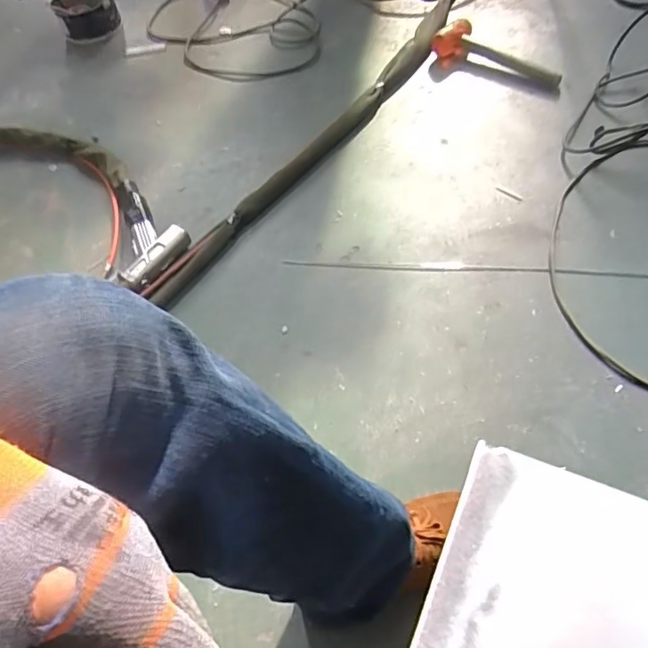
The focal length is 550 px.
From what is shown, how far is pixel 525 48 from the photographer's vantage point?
1.17 m

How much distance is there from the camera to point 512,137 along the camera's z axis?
1.04 metres

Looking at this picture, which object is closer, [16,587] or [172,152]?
[16,587]

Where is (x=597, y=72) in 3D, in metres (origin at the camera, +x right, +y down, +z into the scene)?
(0.549, -0.504, 1.098)

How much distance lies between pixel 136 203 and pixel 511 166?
68.2cm

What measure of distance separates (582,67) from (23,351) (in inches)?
48.67

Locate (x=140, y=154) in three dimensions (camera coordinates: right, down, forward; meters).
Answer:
(-0.378, -0.348, 1.124)

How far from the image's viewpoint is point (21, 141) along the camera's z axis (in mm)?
1145

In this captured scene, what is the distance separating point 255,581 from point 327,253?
597 mm

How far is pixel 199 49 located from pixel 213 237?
61.2 centimetres

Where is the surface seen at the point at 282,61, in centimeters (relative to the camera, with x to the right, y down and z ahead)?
(-9.6, -60.9, 127.2)

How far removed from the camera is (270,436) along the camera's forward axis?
32.9cm

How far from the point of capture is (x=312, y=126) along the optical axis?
1095mm

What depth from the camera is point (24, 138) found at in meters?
1.14

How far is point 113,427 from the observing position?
0.26 m

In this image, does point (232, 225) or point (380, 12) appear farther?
point (380, 12)

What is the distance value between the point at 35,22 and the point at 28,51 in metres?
0.09

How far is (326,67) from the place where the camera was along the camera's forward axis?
4.184 feet

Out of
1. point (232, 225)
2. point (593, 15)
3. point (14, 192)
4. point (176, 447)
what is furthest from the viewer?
point (593, 15)

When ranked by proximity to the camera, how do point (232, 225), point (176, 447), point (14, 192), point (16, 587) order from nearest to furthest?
point (16, 587) < point (176, 447) < point (232, 225) < point (14, 192)

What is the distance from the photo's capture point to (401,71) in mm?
1169

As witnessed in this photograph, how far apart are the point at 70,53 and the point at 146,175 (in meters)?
0.54

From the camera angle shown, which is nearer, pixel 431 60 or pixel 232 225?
pixel 232 225
